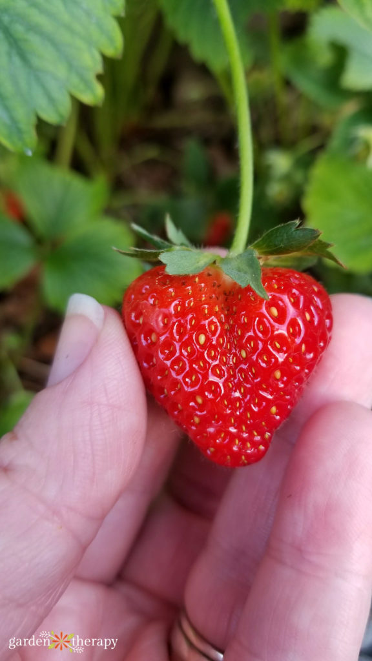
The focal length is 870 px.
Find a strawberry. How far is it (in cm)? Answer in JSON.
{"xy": [227, 353], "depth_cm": 14.1}
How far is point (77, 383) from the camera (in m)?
0.138
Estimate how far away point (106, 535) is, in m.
0.171
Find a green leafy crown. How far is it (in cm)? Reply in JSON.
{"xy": [235, 265], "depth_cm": 13.6}
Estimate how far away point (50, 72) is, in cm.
14.3
